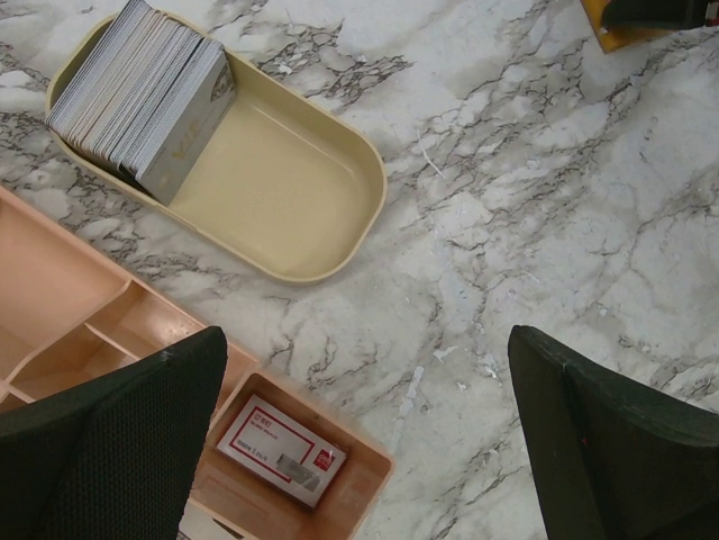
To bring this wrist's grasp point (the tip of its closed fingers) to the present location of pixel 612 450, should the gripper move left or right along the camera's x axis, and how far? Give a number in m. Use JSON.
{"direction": "right", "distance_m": 0.041}

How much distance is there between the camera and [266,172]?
0.33 meters

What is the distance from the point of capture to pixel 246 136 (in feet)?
1.06

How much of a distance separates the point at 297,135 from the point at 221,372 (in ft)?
0.71

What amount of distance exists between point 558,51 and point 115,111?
1.052 feet

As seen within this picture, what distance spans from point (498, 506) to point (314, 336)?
0.565ft

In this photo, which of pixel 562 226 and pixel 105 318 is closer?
pixel 105 318

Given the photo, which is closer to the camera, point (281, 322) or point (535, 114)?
point (281, 322)

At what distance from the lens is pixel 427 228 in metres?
0.34

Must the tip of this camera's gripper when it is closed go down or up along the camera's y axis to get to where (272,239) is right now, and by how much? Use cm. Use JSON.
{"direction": "up", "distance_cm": 4.0}

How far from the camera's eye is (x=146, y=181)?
267mm

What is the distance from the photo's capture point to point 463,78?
0.36 metres

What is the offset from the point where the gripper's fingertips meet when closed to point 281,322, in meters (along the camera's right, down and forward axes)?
(-0.052, 0.013, 0.169)

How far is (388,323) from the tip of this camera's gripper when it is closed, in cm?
18.1

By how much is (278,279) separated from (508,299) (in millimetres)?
165

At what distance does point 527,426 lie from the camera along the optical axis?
0.13 m

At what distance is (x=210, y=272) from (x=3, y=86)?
0.17 m

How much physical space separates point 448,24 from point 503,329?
231mm

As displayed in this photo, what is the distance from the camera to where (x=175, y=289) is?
12.21 inches

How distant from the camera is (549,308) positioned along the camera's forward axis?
1.142 ft

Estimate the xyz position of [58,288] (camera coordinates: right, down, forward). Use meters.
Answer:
(-0.164, 0.010, 0.276)

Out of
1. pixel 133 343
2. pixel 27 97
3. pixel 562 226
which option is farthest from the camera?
pixel 562 226

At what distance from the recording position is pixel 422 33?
0.36m

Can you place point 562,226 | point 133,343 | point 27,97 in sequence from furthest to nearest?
point 562,226, point 27,97, point 133,343

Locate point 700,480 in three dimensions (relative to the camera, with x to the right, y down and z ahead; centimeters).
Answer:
(4.3, 2.6, 5.7)

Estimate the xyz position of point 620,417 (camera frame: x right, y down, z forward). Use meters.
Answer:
(0.043, 0.025, 0.078)

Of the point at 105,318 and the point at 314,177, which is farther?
the point at 314,177
